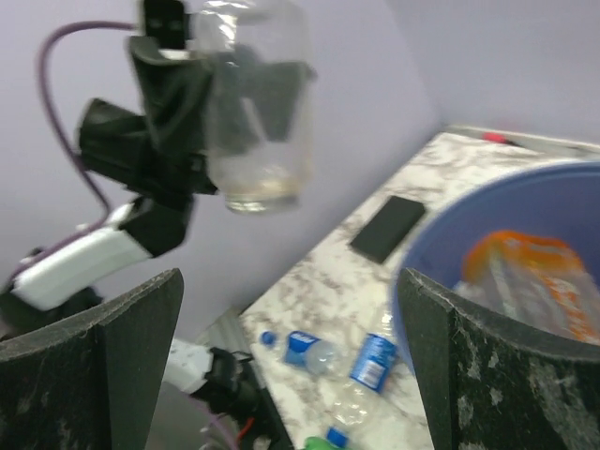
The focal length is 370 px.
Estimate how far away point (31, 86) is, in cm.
61.1
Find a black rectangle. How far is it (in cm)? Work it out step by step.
Pixel: (376, 241)
Opposite edges: (364, 255), (411, 200)
Size in the image = sqrt((411 - 364)^2 + (255 - 200)^2) = 72 px
Real size: about 15.9 cm
Depth = focal length * real size / size in the image = 370 * 15.9 / 72 = 81.7 cm
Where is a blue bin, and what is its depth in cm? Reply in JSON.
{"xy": [553, 202], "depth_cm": 34.4}
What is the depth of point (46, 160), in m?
0.657
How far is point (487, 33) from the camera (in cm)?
67.8
